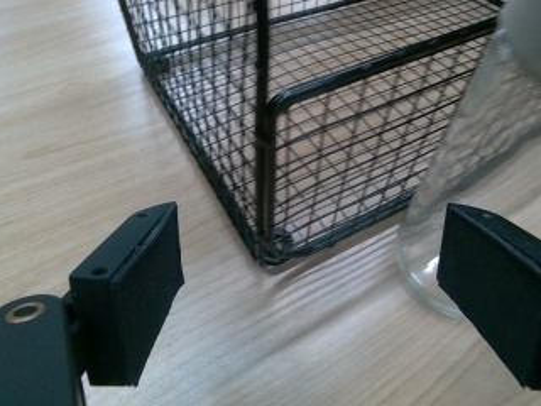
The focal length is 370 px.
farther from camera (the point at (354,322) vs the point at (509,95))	the point at (354,322)
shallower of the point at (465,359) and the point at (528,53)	the point at (528,53)
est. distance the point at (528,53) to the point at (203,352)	15.0 centimetres
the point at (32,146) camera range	22.7 centimetres
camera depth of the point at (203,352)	15.4 centimetres
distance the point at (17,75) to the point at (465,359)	33.4 centimetres
